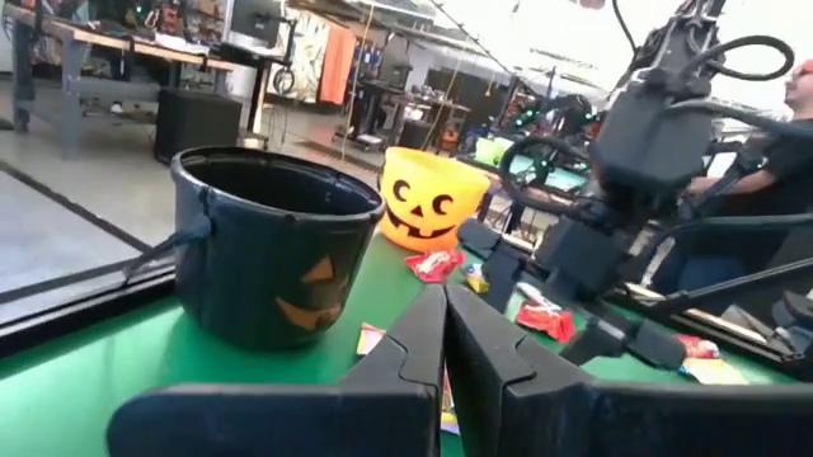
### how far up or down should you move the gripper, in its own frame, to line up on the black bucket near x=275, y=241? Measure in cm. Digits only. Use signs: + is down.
4.6

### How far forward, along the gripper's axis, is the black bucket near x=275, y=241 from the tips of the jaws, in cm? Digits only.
16.4

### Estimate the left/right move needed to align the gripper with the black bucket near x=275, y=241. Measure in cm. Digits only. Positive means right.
-10.2

